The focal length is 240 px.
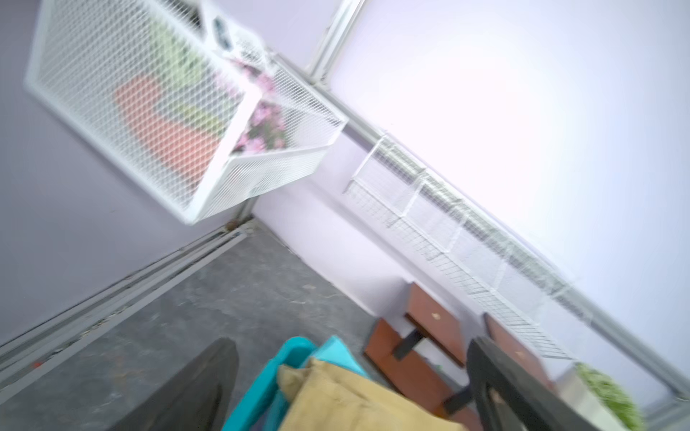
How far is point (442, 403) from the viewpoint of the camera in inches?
23.08

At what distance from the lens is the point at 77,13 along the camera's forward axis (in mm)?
161

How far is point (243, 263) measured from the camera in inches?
22.13

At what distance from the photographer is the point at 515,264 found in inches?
23.70

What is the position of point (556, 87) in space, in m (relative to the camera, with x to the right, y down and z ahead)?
(0.425, -0.235, 0.484)

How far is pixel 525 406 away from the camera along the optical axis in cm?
6.3

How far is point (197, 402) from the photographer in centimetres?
7.1

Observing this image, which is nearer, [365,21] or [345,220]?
[365,21]

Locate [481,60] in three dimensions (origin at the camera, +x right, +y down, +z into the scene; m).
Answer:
(0.278, -0.291, 0.494)

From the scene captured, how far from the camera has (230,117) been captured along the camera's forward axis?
0.156 m

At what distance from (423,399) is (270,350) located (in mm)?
380

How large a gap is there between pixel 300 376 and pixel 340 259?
1.310 feet

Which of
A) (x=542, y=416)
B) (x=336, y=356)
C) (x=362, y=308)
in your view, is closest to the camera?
(x=542, y=416)

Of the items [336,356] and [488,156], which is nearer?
[336,356]

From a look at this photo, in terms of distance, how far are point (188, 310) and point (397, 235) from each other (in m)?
0.478

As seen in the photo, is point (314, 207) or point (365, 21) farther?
point (314, 207)

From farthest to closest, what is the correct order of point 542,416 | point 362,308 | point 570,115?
point 362,308 > point 570,115 > point 542,416

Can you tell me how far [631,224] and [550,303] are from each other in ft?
0.764

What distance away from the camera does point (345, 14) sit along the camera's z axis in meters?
0.484

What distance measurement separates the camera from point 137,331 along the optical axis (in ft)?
1.153

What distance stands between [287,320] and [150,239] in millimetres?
291

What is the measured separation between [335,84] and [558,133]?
48.7cm

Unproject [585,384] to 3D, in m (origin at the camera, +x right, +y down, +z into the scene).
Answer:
(0.440, 0.295, 0.440)
